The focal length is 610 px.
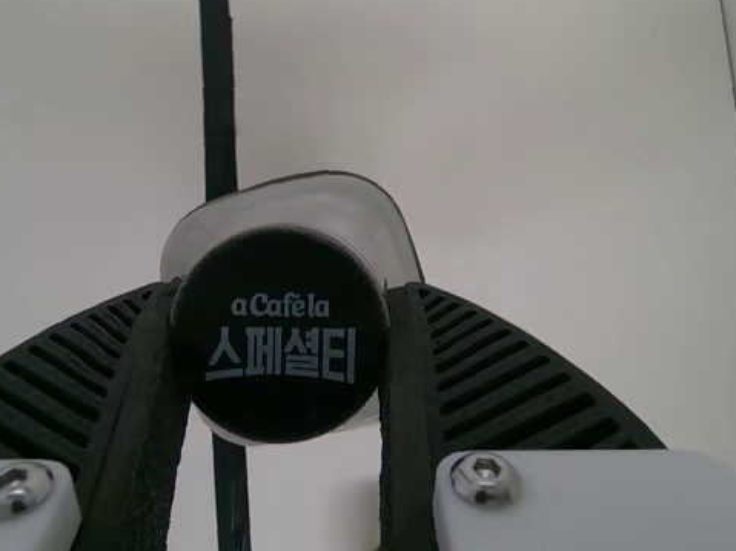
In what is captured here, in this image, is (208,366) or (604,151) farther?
(604,151)

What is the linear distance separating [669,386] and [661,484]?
32.2 centimetres

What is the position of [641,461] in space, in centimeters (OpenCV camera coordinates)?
(3.0, 2.0, 6.8)

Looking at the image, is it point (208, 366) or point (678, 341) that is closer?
point (208, 366)

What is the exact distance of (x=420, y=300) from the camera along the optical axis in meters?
0.112

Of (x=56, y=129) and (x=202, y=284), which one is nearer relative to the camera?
(x=202, y=284)

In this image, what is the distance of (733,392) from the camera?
0.355 m

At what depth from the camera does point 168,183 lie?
13.71 inches

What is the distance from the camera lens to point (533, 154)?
1.188ft

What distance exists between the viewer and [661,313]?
14.05 inches

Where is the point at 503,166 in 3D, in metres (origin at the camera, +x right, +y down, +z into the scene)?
(0.079, -0.065, 0.360)

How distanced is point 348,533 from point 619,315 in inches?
7.74

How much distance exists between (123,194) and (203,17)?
0.392 feet

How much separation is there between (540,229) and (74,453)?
0.320 metres

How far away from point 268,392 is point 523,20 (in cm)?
33.9

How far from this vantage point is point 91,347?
94 mm

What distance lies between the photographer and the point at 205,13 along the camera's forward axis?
36.0 centimetres

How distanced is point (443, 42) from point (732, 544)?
1.148ft

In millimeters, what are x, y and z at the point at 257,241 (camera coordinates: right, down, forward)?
(-19, -6, 103)

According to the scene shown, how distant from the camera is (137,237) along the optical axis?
344 millimetres

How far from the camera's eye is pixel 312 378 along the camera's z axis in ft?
0.341
